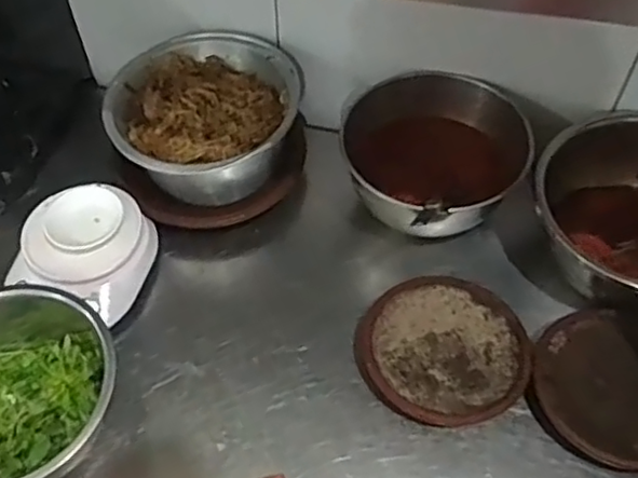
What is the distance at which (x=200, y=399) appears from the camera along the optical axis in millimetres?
694

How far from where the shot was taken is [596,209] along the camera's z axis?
2.797 ft

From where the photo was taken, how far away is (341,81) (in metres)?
0.880

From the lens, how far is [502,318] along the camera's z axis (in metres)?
0.748

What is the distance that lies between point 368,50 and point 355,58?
0.077 ft

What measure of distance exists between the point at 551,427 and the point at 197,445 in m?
0.349

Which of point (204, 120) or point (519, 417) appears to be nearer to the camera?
point (519, 417)

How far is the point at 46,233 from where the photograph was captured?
748 mm

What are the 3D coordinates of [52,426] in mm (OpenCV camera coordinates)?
(-268, 189, 661)

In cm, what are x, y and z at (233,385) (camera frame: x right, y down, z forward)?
(-9.0, 15.4, 70.8)

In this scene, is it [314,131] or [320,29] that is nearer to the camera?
[320,29]

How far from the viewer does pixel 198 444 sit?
67.8cm

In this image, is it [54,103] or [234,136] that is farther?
[54,103]

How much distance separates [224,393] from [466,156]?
40.4cm

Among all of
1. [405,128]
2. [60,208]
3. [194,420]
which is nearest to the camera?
[194,420]

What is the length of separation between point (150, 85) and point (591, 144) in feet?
1.782

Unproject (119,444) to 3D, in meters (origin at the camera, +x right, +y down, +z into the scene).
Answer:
(-0.206, 0.211, 0.682)

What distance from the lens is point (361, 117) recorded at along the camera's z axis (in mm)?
831

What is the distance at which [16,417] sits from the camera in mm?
666

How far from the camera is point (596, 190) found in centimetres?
85.2

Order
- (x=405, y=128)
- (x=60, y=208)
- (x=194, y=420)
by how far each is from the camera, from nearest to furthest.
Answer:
(x=194, y=420) → (x=60, y=208) → (x=405, y=128)

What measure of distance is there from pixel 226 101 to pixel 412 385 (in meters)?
0.403

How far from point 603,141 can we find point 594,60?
118 mm
